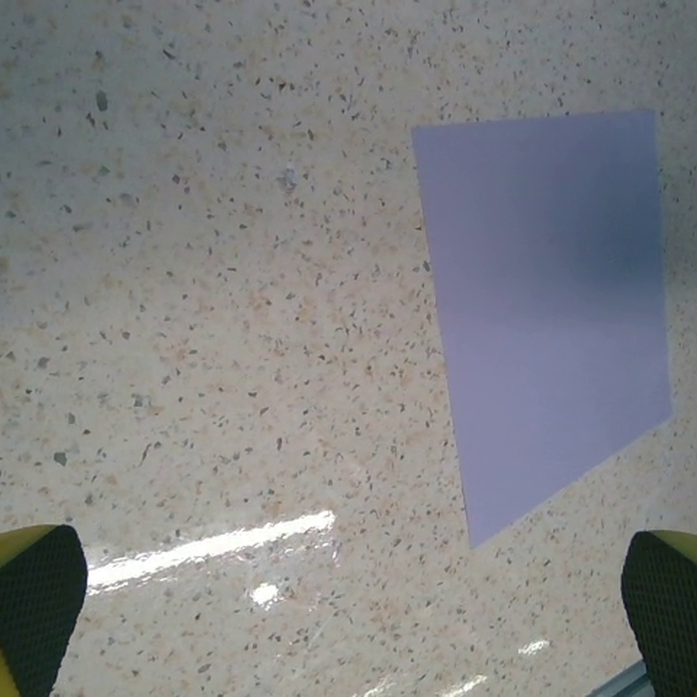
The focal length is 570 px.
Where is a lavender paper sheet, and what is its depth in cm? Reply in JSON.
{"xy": [542, 206], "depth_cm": 28.3}
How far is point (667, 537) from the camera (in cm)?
8.2
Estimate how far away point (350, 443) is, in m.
0.226
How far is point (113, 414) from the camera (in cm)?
17.4
